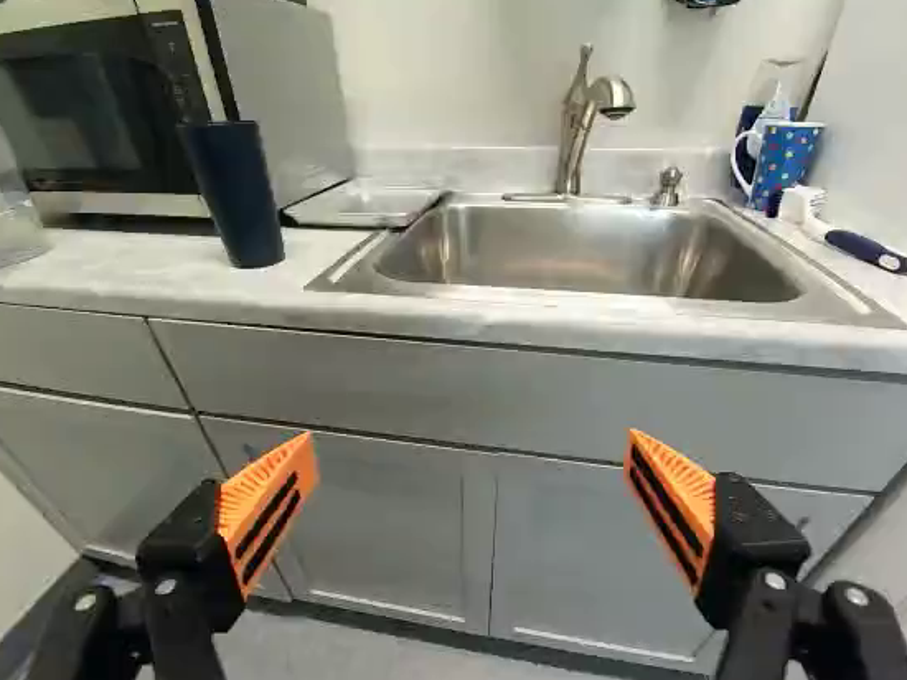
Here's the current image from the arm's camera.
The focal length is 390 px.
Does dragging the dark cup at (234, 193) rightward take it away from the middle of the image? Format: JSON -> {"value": "no"}
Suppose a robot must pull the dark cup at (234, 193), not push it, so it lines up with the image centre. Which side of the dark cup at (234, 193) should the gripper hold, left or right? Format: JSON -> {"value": "right"}
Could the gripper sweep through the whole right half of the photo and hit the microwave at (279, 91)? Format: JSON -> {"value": "no"}
